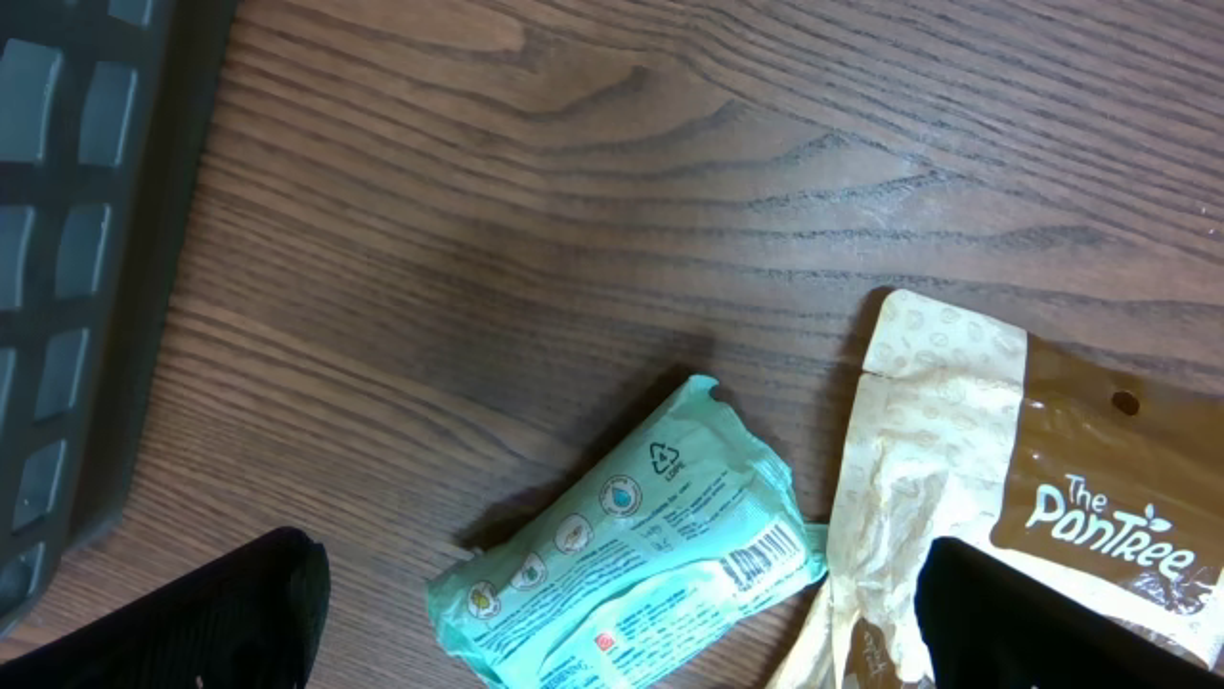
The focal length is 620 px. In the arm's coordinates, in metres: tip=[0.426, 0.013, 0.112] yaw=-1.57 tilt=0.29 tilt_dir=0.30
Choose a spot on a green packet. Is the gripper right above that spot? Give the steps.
Green packet: pixel (674, 544)
Spot straight below the gripper: (641, 384)
Error right in the image ~ 0.012 m
Error up in the image ~ -0.045 m
Image right, in the arm's axes = (cos(yaw), sin(yaw)) = (cos(-1.57), sin(-1.57)) = (0.001, -1.000)
Image up, in the arm's axes = (-sin(yaw), cos(yaw)) = (1.000, 0.001)
Move = error right * image right + error up * image up = 0.012 * (0.001, -1.000) + (-0.045) * (1.000, 0.001) = (-0.045, -0.012) m
Target = tip + move = (0.426, 0.013) + (-0.045, -0.012) = (0.381, 0.001) m
Distance to move = sqrt((-0.045)**2 + (-0.012)**2) = 0.047 m
Lined up (within 0.02 m)? 0.047 >= 0.02, so no
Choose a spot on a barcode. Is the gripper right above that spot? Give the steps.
Barcode: pixel (750, 563)
Spot straight below the gripper: (641, 384)
Error right in the image ~ 0.036 m
Error up in the image ~ -0.052 m
Image right, in the arm's axes = (cos(yaw), sin(yaw)) = (cos(-1.57), sin(-1.57)) = (0.001, -1.000)
Image up, in the arm's axes = (-sin(yaw), cos(yaw)) = (1.000, 0.001)
Move = error right * image right + error up * image up = 0.036 * (0.001, -1.000) + (-0.052) * (1.000, 0.001) = (-0.052, -0.036) m
Target = tip + move = (0.426, 0.013) + (-0.052, -0.036) = (0.374, -0.023) m
Distance to move = sqrt((-0.052)**2 + (-0.036)**2) = 0.063 m
Lined up (within 0.02 m)? 0.063 >= 0.02, so no
